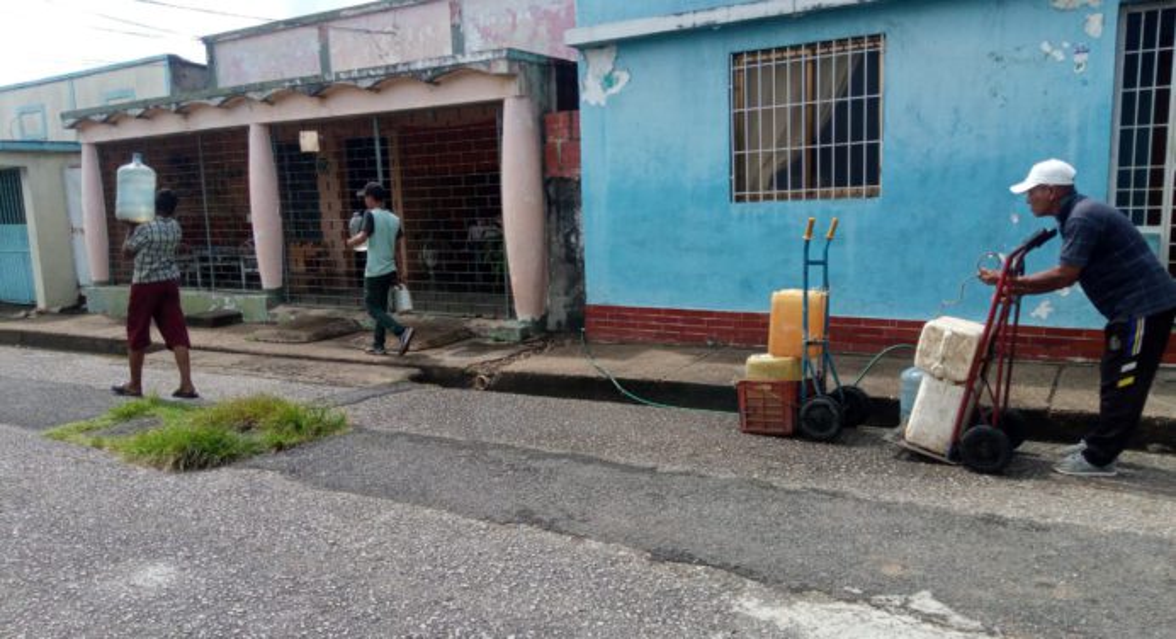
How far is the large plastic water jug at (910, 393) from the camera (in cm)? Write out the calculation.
Opposite edges: (915, 366), (900, 426)
Actual span: about 39.0 cm
Span in the image = sqrt((915 - 900)^2 + (426 - 366)^2) = 62 px
Focal length: about 870 px
Depth = focal length * actual span / span in the image = 870 * 39.0 / 62 = 547.3 cm
